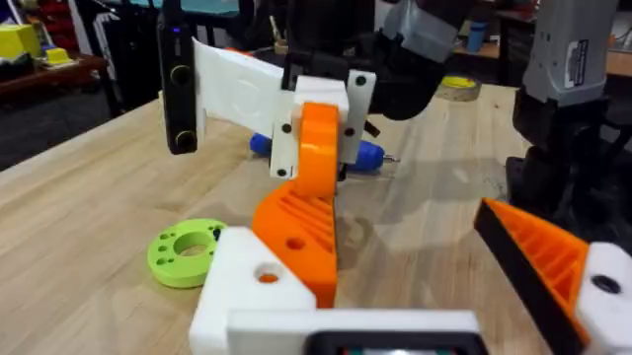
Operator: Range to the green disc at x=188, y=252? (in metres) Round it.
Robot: The camera is 0.39 metres from the green disc at x=188, y=252.
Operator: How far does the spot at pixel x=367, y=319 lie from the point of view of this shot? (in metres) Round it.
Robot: It's 0.12 metres away.
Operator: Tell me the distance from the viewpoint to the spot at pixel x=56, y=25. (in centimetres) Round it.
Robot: The spot at pixel x=56, y=25 sits about 310 centimetres away.
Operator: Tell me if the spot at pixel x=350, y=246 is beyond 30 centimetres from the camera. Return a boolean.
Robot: True
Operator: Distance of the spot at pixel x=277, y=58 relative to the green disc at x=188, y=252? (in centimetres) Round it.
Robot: It's about 59 centimetres.
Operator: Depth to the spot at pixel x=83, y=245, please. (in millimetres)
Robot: I'd say 401 millimetres.
